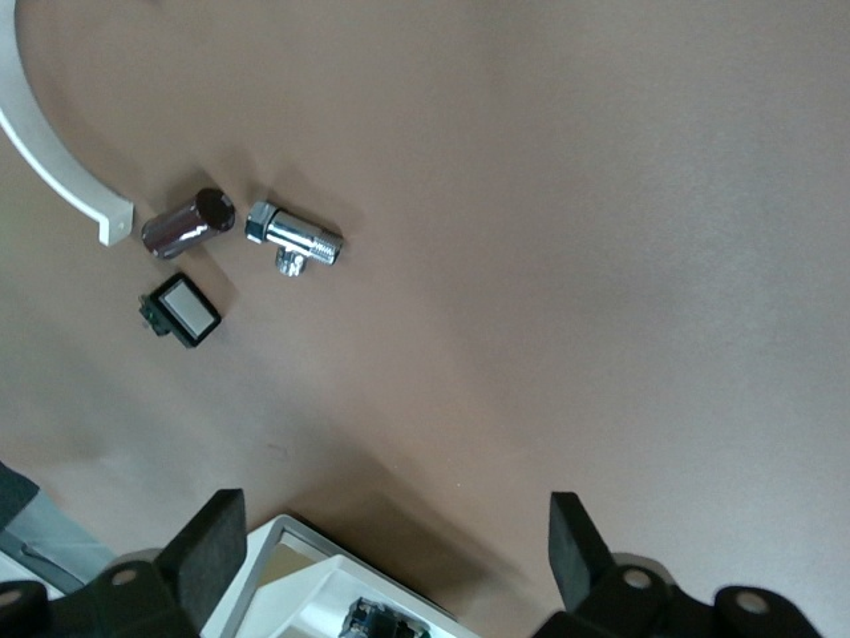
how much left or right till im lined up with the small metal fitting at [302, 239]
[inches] Left: 2.7 inches.
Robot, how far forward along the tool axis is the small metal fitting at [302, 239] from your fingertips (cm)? 16.4 centimeters.
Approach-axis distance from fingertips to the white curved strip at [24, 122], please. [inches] 6.9 inches.
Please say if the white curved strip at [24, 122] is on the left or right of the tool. Left.
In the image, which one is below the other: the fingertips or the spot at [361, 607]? The spot at [361, 607].
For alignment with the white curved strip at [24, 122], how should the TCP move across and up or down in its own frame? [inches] Left: 9.7 inches, up: 6.9 inches.
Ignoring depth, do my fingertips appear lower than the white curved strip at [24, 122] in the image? Yes.
